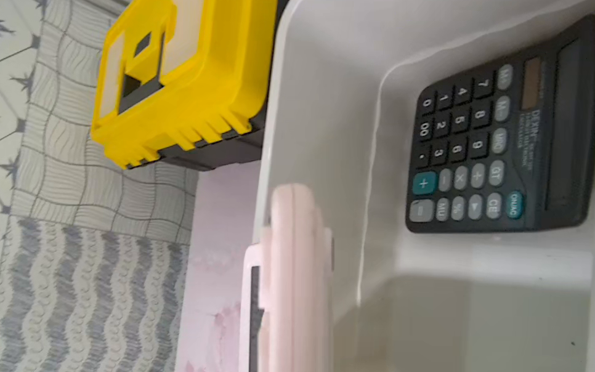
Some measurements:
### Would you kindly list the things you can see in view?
I can see a calculator in a white bin, a yellow and black case, a pale pink object at the bottom, and patterned tiles.

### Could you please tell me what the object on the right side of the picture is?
A black calculator

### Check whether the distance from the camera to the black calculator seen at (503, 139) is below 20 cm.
no

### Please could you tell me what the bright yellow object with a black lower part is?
It looks like a plastic toolbox or storage case.

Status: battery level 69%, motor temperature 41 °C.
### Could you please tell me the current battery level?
The battery level is 69%.

